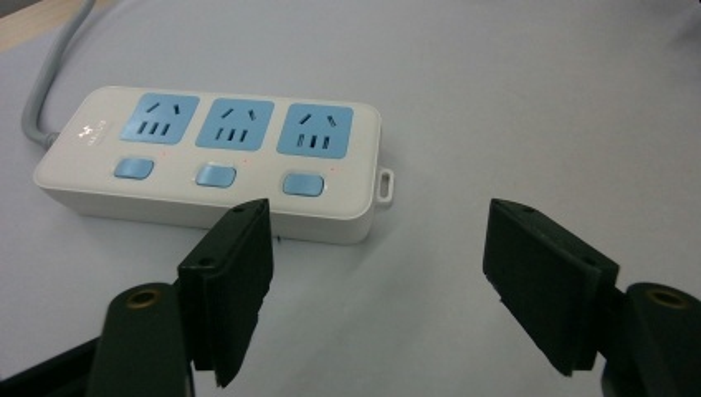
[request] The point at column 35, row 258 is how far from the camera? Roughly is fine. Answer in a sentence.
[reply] The camera is separated from the point at column 35, row 258 by 183 mm.
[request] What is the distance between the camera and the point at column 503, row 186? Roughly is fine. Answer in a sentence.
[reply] In camera coordinates, the point at column 503, row 186 has a depth of 198 mm.
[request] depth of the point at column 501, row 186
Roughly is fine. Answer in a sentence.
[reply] From the viewpoint of this photo, the point at column 501, row 186 is 198 mm away.
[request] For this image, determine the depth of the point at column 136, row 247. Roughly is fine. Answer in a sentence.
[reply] Looking through the camera, the point at column 136, row 247 is about 185 mm away.
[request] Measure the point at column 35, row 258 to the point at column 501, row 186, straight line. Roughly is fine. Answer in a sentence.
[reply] The point at column 35, row 258 and the point at column 501, row 186 are 249 mm apart.
